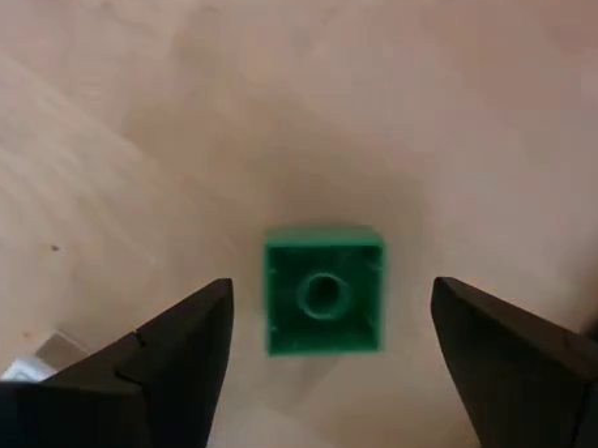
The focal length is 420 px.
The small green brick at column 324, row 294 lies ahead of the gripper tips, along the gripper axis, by 0.014 m.
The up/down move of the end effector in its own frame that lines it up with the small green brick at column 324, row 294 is 0.008 m down.
